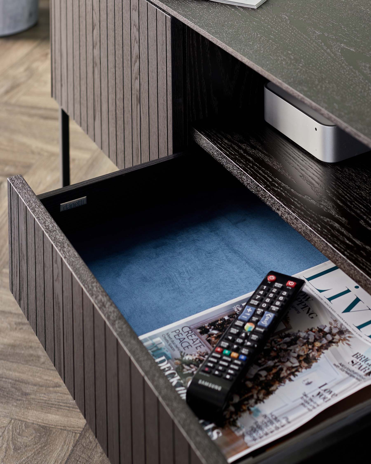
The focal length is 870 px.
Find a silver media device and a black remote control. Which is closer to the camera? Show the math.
Silver media device: pixel (308, 126), depth ≈ 115.5 cm
Black remote control: pixel (240, 344), depth ≈ 102.4 cm
Depths: 102.4 < 115.5
Closer to the camera: black remote control
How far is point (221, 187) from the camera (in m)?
1.342
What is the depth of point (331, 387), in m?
1.008
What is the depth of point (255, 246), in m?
1.234
